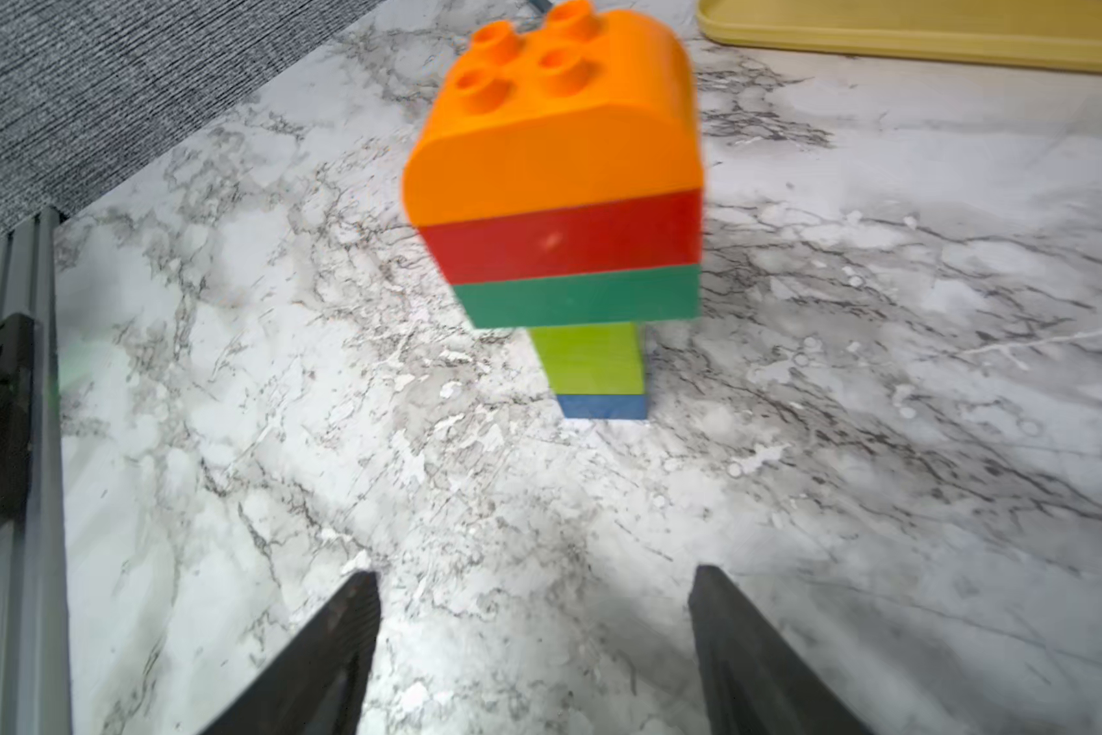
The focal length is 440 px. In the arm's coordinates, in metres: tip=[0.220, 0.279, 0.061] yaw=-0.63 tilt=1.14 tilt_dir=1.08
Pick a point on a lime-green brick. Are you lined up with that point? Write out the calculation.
Lime-green brick: pixel (592, 355)
Going straight down, the gripper lands at: (579, 633)
Offset right in the picture ≈ 0.017 m
Offset up in the picture ≈ 0.063 m
Picture right, in the arm's axes = (cos(yaw), sin(yaw)) = (cos(-0.63), sin(-0.63)) = (0.808, -0.589)
Picture up, in the arm's axes = (-sin(yaw), cos(yaw)) = (0.589, 0.808)
Move = offset right · picture right + offset up · picture up = 0.017 · (0.808, -0.589) + 0.063 · (0.589, 0.808) = (0.051, 0.041) m
New position = tip + move = (0.220, 0.279) + (0.051, 0.041) = (0.271, 0.320) m
Length of the move = √(0.051² + 0.041²) = 0.065 m
Lined up (within 0.02 m)? 0.065 ≥ 0.02, so no
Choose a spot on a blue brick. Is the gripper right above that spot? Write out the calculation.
Blue brick: pixel (583, 407)
Going straight down, the gripper lands at: (579, 633)
Offset right in the picture ≈ 0.008 m
Offset up in the picture ≈ 0.068 m
Picture right, in the arm's axes = (cos(yaw), sin(yaw)) = (cos(-0.63), sin(-0.63)) = (0.808, -0.589)
Picture up, in the arm's axes = (-sin(yaw), cos(yaw)) = (0.589, 0.808)
Move = offset right · picture right + offset up · picture up = 0.008 · (0.808, -0.589) + 0.068 · (0.589, 0.808) = (0.047, 0.050) m
New position = tip + move = (0.220, 0.279) + (0.047, 0.050) = (0.267, 0.329) m
Length of the move = √(0.047² + 0.050²) = 0.069 m
Lined up (within 0.02 m)? 0.069 ≥ 0.02, so no
